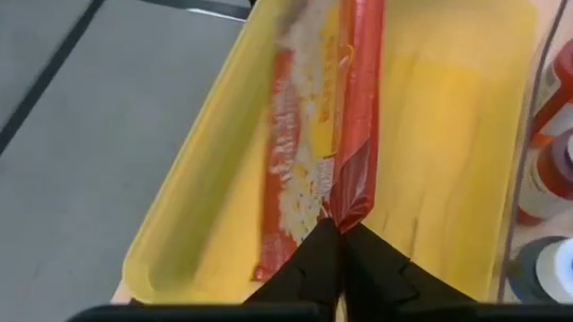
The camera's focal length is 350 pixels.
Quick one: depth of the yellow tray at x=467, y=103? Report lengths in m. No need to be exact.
about 0.26 m
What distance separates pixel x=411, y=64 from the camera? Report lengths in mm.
about 287 mm
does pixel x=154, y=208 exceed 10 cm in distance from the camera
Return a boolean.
true
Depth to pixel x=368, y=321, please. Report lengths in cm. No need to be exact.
about 7 cm
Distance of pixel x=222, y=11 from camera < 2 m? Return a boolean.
true
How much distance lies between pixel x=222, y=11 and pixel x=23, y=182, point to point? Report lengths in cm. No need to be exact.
about 83 cm
